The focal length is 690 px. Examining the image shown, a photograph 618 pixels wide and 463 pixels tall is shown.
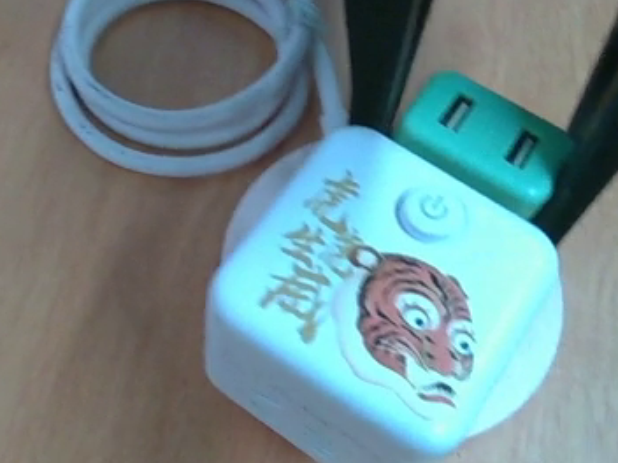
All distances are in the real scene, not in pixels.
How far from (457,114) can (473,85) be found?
0.011 meters

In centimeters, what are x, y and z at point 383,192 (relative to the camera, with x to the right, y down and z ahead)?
(1.5, -0.8, 14.7)

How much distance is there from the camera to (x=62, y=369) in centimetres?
20.5

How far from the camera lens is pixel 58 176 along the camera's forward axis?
237 mm

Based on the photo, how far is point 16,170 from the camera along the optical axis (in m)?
0.235

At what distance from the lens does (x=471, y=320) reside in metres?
0.136

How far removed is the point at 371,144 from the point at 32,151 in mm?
143

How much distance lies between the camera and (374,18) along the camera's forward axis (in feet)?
0.528

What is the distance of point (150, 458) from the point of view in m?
0.196

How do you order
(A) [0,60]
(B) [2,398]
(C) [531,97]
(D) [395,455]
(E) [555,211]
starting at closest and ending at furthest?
(D) [395,455], (E) [555,211], (B) [2,398], (A) [0,60], (C) [531,97]

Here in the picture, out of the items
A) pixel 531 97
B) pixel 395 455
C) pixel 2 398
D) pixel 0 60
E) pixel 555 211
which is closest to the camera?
pixel 395 455

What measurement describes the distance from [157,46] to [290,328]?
0.582 feet

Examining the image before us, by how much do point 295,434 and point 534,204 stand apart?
0.256ft

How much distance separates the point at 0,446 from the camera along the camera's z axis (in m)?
0.190

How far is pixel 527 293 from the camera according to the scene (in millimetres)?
142

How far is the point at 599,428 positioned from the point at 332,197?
13.5cm

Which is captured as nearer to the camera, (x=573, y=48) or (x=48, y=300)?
(x=48, y=300)

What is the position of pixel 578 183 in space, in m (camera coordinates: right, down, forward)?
(0.061, -0.011, 0.168)

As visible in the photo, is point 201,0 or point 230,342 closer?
point 230,342

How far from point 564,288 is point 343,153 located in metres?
0.129

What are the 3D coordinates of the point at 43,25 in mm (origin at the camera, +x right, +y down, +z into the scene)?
(-106, -83, 268)

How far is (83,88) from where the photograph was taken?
0.800ft

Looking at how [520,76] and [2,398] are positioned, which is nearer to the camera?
[2,398]
